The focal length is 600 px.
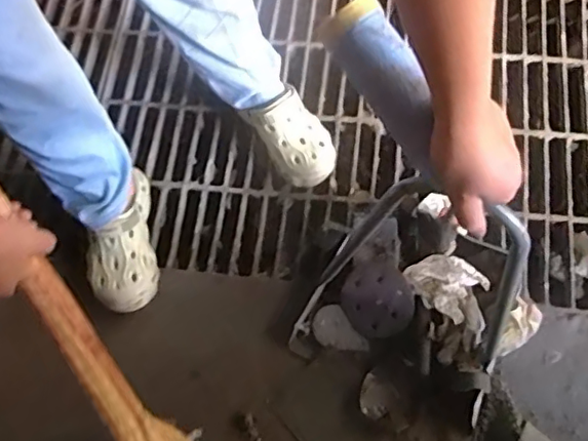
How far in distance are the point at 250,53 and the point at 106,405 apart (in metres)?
0.574

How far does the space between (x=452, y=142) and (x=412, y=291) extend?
1.679ft

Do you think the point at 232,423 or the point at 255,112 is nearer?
the point at 232,423

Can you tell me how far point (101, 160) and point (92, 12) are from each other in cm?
50.1

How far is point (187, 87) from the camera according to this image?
3.762 feet

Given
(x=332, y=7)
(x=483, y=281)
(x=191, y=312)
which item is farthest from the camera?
(x=332, y=7)

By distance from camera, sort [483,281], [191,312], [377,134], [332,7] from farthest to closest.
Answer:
[332,7] > [377,134] > [191,312] > [483,281]

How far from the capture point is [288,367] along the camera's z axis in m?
0.968

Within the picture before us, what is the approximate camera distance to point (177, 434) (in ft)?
2.519

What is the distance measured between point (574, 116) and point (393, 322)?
54.2 centimetres

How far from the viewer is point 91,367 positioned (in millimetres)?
633

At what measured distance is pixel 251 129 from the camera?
110.7 cm

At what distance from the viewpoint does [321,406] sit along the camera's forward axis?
939mm

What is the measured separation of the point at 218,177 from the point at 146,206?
0.458 feet

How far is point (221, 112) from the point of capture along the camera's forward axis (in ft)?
3.698

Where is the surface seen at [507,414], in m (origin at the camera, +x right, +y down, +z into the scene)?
(0.320, 0.292, 0.903)

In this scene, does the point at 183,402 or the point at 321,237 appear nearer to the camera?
the point at 183,402

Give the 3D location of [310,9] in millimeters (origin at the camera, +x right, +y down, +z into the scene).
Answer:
(34, -440, 1235)

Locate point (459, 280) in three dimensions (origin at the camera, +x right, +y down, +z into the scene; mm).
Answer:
(249, 90, 901)

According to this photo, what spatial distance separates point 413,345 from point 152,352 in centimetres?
41.8

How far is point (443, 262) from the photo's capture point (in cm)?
90.9

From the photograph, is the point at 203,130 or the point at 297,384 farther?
the point at 203,130

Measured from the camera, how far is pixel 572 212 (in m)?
1.039
